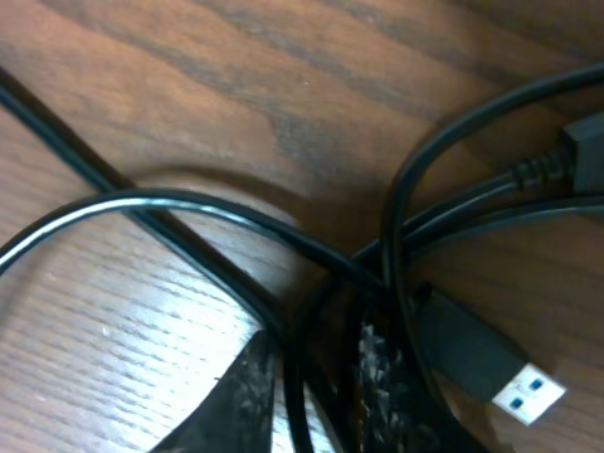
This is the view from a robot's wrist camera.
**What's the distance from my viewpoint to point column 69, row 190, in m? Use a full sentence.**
The estimated depth of point column 69, row 190 from the camera is 0.103 m.

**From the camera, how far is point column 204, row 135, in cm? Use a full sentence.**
The range from the camera to point column 204, row 135 is 9.8 cm.

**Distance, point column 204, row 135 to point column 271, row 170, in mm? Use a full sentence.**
Point column 204, row 135 and point column 271, row 170 sit about 18 mm from each other.

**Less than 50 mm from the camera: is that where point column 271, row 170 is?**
nope

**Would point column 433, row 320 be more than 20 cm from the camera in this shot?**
nope

